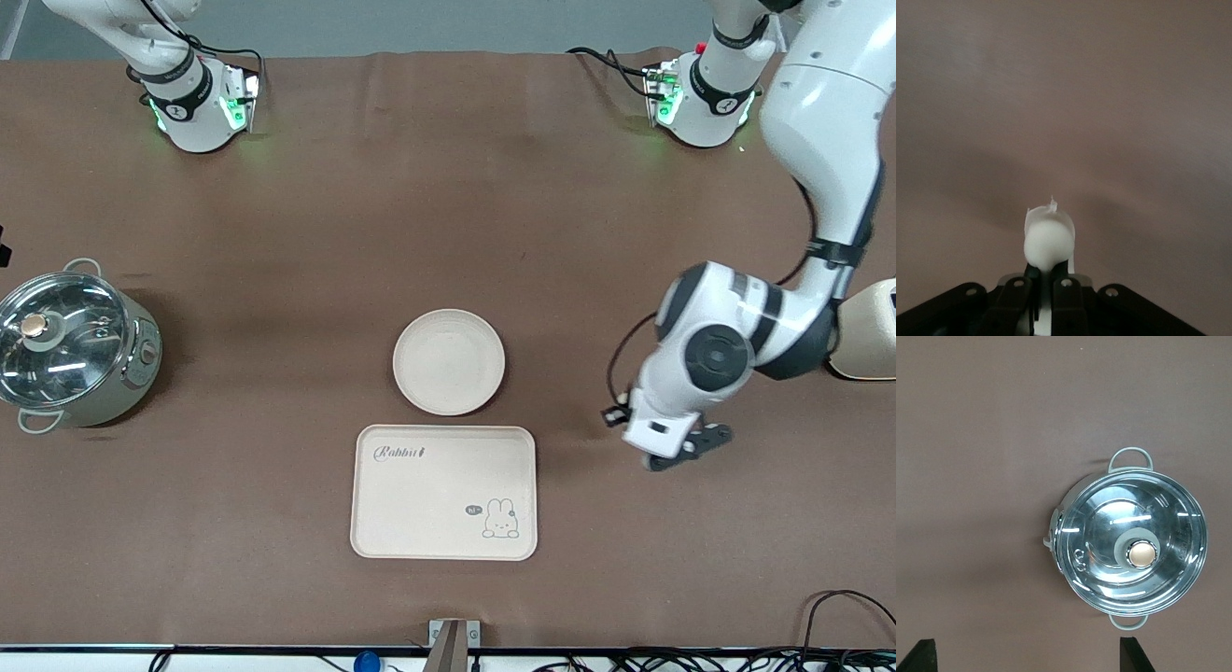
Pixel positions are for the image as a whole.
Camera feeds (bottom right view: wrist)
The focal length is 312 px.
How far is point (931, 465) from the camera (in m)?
0.606
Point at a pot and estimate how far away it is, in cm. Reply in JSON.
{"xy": [1131, 547], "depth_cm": 45.0}
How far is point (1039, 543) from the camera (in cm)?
63.2
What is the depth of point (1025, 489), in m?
0.613
